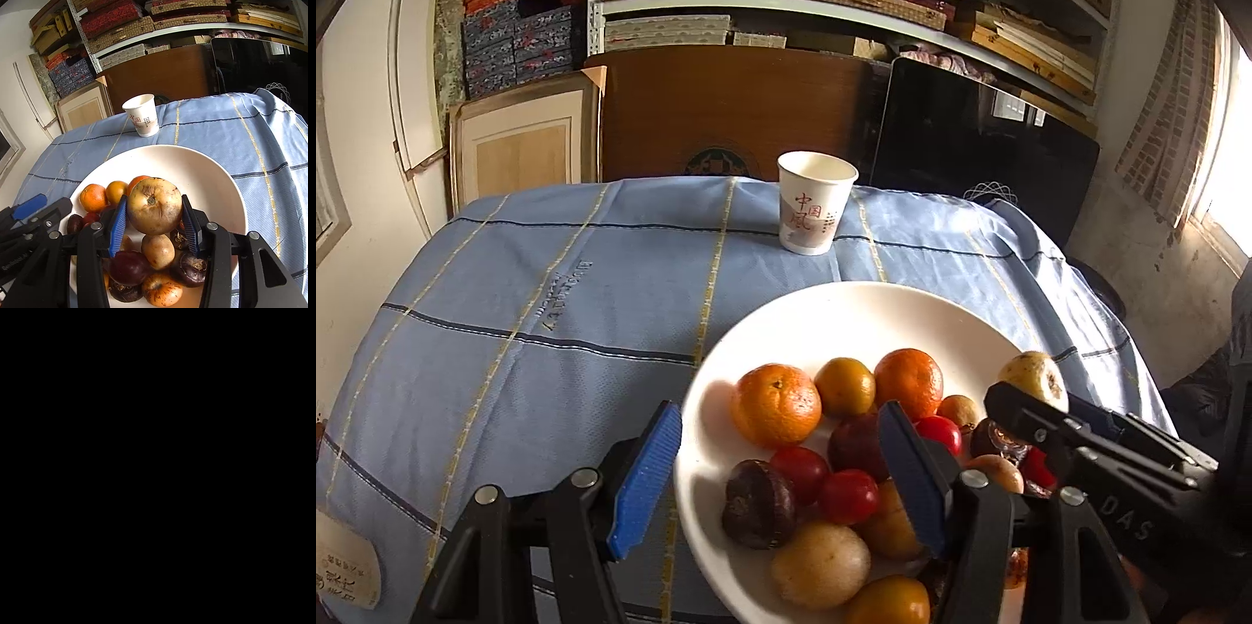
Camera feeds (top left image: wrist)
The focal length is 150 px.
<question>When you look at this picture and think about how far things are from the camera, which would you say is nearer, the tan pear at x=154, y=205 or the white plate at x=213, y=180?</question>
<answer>the tan pear</answer>
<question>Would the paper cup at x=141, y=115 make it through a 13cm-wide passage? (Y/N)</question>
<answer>Y</answer>
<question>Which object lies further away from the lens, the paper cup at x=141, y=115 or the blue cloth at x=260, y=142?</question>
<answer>the paper cup</answer>
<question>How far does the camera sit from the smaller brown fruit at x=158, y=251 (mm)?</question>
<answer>about 116mm</answer>
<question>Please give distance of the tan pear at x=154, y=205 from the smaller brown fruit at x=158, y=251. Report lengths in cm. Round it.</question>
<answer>about 5cm</answer>
